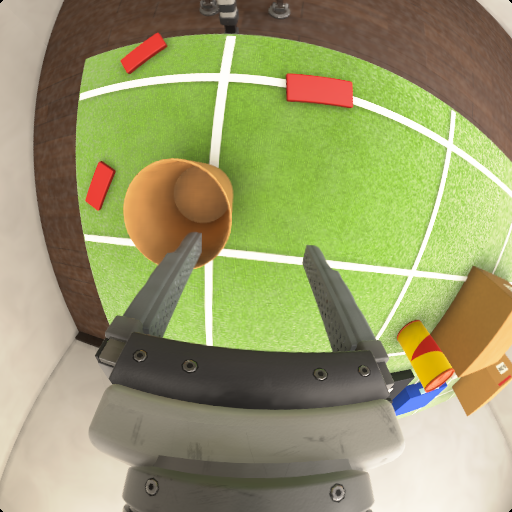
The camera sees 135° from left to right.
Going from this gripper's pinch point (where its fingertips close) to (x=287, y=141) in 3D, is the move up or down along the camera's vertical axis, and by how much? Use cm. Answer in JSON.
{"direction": "up", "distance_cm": 11.3}

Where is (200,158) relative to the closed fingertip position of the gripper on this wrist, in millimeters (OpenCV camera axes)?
(-57, -98, 42)

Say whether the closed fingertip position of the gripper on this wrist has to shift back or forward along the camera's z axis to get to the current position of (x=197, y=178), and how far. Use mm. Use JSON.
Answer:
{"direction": "forward", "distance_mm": 50}

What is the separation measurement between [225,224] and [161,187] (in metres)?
0.075

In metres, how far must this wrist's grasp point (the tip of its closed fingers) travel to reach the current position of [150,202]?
0.105

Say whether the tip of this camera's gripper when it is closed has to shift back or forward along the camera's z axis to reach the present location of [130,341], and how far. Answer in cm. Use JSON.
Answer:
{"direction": "back", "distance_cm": 11.3}

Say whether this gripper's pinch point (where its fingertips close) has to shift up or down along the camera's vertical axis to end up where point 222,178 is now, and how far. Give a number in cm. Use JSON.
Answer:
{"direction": "up", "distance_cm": 5.7}

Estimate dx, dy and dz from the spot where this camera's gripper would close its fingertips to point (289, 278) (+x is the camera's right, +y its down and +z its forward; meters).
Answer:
(0.045, 0.035, 0.110)

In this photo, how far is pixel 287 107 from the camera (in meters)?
0.186

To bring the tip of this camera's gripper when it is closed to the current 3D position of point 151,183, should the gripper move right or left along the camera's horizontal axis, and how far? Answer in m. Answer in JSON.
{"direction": "left", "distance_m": 0.088}

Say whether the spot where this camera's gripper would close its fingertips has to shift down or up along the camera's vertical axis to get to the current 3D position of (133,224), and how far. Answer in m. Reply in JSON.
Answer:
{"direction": "up", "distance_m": 0.020}

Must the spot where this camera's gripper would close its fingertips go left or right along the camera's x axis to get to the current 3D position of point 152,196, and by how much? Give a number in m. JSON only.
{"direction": "left", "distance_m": 0.094}

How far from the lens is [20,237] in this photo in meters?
0.778

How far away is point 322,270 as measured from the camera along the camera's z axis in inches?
5.19

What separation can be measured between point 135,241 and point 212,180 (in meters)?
0.106

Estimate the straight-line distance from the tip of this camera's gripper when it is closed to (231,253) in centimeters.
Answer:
9.5

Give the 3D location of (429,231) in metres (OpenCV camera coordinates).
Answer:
(0.251, -0.035, 0.242)

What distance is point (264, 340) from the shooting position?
33.2cm

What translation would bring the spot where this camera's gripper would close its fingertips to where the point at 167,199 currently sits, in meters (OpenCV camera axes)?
(-0.092, -0.054, 0.044)

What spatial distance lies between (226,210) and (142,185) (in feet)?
0.332
